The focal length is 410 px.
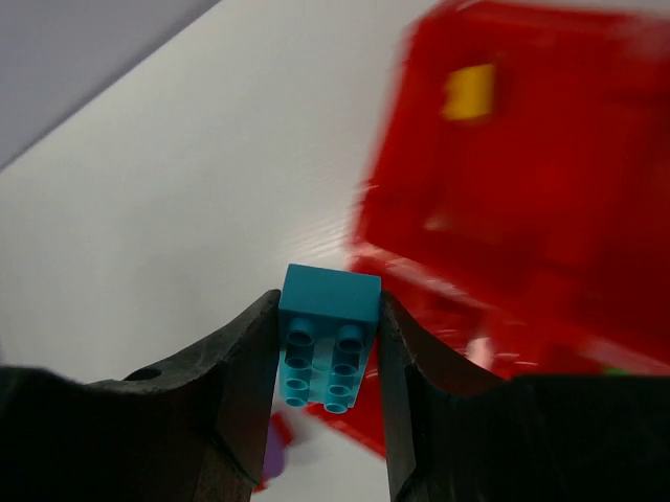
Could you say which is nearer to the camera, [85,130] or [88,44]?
[88,44]

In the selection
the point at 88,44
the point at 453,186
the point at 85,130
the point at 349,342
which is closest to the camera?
the point at 349,342

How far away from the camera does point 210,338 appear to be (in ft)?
0.323

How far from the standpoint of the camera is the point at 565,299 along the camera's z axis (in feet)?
0.695

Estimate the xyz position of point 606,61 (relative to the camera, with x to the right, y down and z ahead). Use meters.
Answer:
(0.152, -0.109, 0.235)

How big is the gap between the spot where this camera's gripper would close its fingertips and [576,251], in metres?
0.137

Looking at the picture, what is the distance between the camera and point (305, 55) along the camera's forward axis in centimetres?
35.0

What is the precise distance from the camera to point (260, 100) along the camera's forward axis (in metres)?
0.377

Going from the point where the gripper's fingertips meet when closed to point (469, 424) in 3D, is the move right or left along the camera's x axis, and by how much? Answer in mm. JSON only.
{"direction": "right", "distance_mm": 20}

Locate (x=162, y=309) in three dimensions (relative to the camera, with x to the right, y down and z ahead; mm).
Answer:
(-210, 70, 477)

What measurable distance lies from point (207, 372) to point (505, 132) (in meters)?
0.275

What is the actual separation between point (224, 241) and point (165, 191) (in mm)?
96

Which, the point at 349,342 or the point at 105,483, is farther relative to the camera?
the point at 349,342

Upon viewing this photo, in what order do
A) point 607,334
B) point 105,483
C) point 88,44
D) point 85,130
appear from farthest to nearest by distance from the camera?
point 85,130
point 88,44
point 607,334
point 105,483

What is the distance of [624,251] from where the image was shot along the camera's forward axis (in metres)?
0.261

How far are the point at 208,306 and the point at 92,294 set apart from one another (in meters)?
0.209

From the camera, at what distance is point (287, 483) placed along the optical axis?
16.79 inches

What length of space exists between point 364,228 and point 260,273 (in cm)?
17.5

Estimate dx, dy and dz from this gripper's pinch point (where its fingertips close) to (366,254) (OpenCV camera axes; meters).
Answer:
(0.020, -0.015, 0.112)

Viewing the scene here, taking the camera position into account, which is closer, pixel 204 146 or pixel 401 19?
pixel 401 19

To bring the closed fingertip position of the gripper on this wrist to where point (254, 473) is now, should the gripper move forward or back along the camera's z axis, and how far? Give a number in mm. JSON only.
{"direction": "back", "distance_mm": 43}

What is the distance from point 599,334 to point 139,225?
0.461 metres

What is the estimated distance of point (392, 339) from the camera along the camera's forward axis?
0.327 ft

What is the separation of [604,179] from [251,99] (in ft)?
0.982

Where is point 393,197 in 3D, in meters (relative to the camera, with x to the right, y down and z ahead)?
(0.034, -0.036, 0.284)

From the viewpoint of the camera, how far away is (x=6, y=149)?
1.804ft

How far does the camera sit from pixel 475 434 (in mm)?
46
